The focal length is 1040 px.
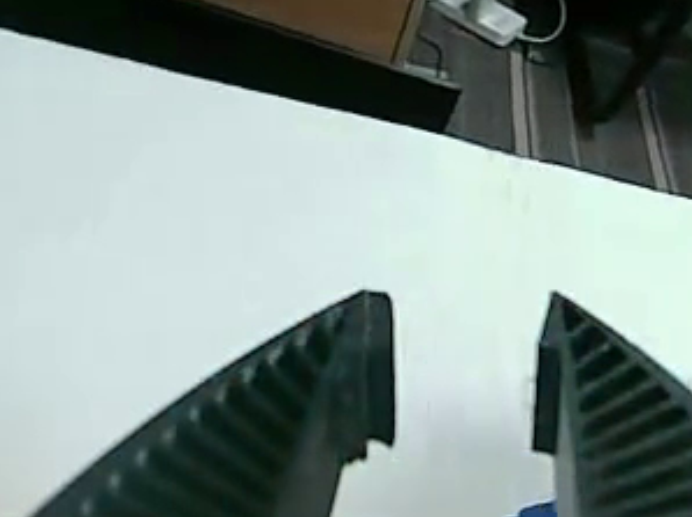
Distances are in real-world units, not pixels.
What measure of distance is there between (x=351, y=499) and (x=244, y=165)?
0.472 feet

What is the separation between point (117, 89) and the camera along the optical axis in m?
0.422

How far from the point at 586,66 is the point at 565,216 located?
4.370ft

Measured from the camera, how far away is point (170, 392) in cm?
33.4

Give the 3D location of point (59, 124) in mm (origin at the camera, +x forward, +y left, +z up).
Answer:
(403, 107, 51)

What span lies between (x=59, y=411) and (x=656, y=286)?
0.227 metres

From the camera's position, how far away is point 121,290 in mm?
357

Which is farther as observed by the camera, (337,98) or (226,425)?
(337,98)

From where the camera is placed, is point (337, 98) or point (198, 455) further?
point (337, 98)

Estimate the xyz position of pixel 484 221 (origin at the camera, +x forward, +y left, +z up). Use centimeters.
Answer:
(41.4, -5.5, 1.5)

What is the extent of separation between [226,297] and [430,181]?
10.5 centimetres

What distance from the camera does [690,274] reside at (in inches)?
16.52

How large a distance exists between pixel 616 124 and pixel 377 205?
51.60 inches

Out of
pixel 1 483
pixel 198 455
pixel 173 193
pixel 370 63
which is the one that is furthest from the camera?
pixel 370 63

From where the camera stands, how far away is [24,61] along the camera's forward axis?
0.422 m

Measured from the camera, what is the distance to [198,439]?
0.109m

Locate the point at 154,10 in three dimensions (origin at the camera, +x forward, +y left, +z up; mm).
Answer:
(1025, 185, 242)

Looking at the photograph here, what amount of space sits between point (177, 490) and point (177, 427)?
11 mm

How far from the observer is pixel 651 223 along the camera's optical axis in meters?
0.435

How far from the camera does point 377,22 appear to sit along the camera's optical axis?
1238mm

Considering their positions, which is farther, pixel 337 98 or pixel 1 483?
pixel 337 98

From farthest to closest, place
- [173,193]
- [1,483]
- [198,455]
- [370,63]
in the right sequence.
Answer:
[370,63] > [173,193] > [1,483] > [198,455]

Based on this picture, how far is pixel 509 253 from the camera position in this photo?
0.405 metres
